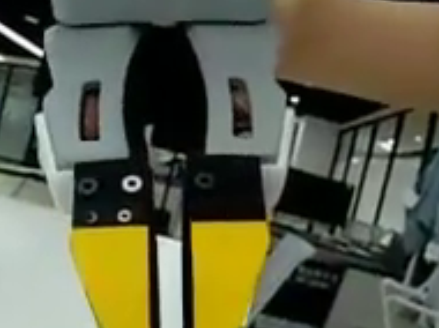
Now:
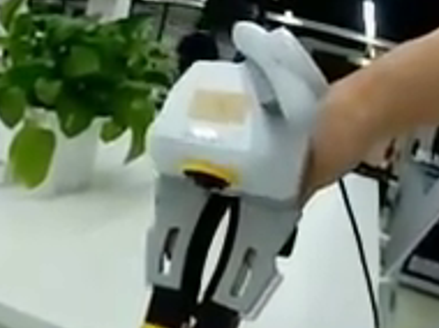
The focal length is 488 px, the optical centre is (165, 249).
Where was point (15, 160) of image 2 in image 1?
out of view
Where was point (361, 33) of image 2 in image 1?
hidden
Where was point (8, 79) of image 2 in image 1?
out of view
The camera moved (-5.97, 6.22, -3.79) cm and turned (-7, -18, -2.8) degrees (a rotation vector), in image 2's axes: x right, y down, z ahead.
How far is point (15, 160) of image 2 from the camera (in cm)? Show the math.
In image 1: out of view, so can't triangulate
Estimated depth ~ 65.9 cm
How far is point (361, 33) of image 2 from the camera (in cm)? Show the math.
In image 1: hidden, so can't triangulate
Estimated depth ~ 496.6 cm
